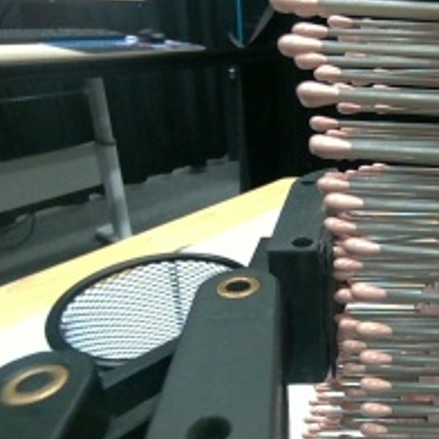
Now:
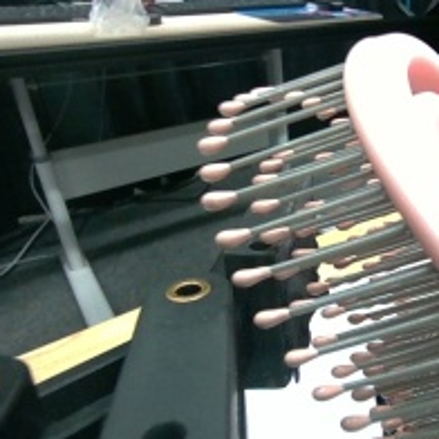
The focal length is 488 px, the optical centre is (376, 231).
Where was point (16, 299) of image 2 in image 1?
out of view
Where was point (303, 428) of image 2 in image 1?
hidden
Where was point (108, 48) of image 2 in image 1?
out of view
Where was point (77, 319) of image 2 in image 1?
out of view
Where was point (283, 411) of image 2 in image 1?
hidden
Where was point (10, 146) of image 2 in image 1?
out of view
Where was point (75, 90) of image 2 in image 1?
out of view
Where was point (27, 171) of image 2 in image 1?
out of view
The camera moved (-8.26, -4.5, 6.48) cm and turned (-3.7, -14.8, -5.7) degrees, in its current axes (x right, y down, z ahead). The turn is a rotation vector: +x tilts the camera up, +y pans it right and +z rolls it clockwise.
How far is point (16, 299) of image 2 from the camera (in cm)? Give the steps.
Match in image 1: out of view, so can't triangulate
Depth by eye: about 142.1 cm
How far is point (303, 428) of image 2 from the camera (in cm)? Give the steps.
Match in image 1: hidden, so can't triangulate
Depth by eye: about 27.1 cm
